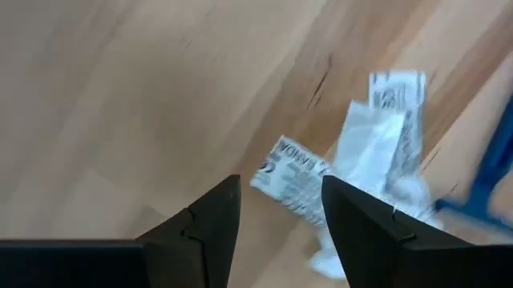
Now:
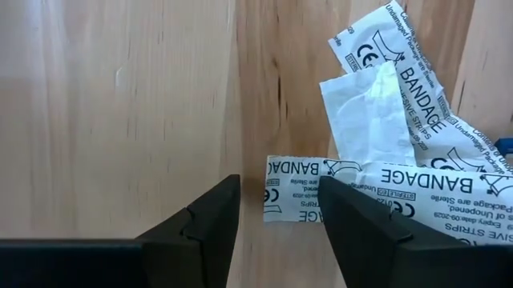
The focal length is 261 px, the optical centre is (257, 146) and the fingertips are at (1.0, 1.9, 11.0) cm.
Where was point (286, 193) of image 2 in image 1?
[280, 172]
